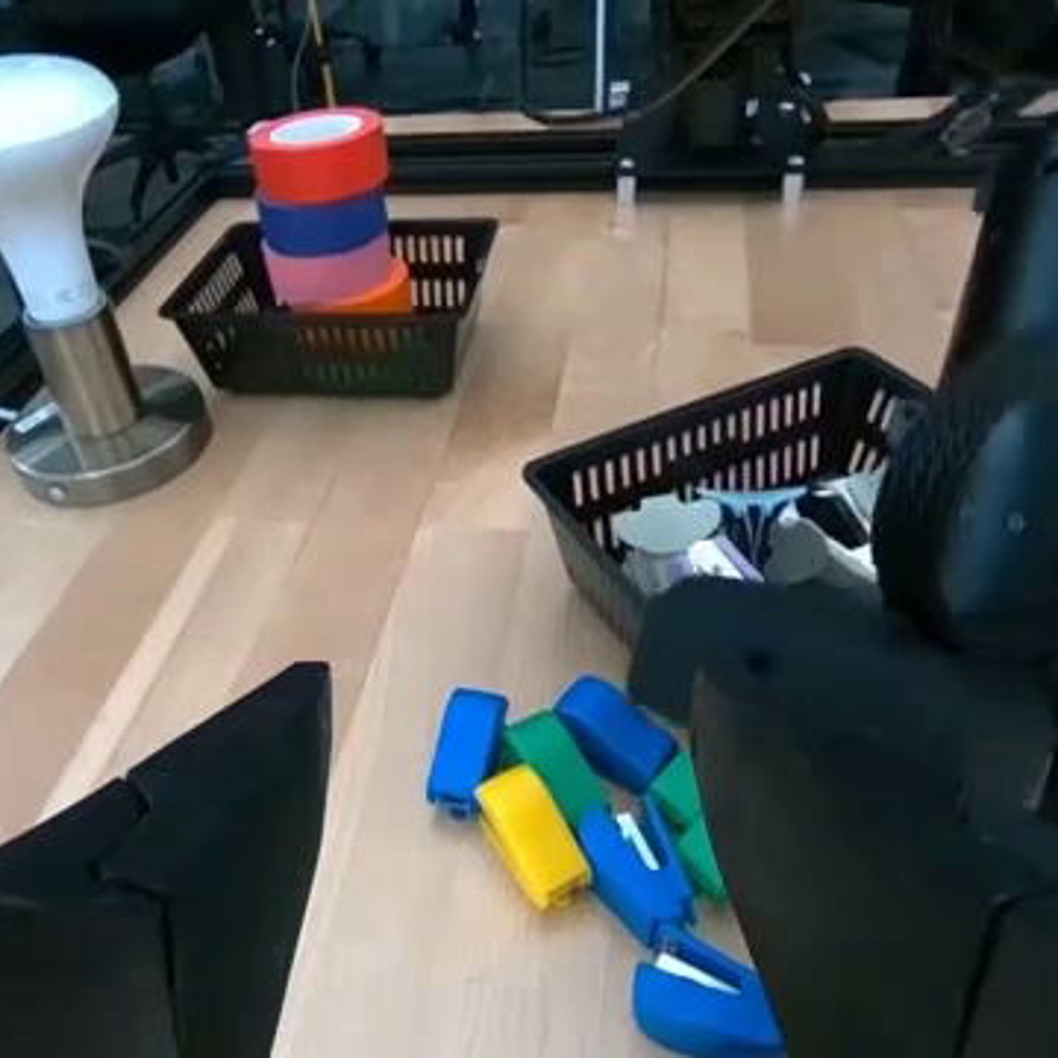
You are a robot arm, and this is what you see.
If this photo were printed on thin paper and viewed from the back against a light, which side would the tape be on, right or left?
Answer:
right
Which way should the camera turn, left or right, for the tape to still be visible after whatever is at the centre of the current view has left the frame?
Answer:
left
